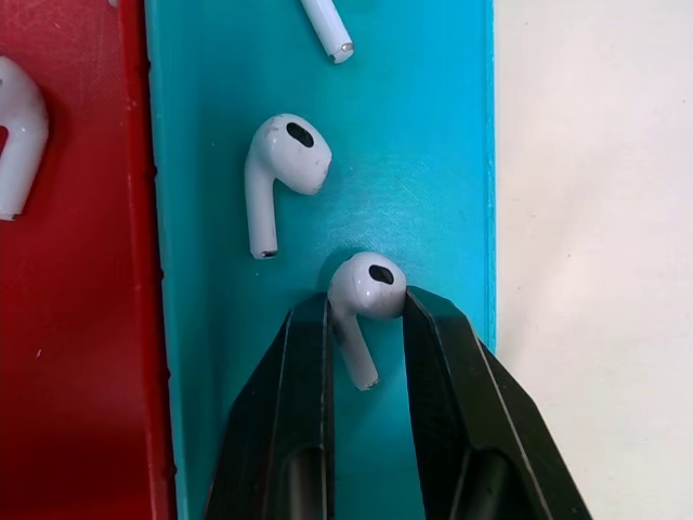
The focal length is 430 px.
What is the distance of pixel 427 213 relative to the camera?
0.374 ft

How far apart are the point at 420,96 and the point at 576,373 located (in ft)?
0.319

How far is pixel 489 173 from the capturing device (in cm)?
11.6

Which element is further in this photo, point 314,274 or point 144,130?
point 314,274

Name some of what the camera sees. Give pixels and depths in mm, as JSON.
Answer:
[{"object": "teal tray", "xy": [433, 164], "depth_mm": 113}]

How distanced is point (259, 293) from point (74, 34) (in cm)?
7.5

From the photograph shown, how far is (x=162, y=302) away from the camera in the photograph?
0.237 ft

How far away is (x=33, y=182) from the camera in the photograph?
10.2 cm

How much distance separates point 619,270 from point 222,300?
11.9 cm

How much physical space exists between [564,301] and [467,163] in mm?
54

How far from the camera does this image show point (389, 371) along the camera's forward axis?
0.104 metres

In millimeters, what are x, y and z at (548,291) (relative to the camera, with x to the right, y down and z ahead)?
(62, 10, 128)

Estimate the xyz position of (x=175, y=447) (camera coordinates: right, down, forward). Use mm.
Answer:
(-29, 33, 74)

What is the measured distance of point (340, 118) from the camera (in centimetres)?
10.8

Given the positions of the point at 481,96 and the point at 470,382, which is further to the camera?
the point at 481,96

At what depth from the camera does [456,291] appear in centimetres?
11.8

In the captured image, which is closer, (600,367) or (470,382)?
(470,382)

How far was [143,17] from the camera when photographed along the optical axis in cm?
6.9
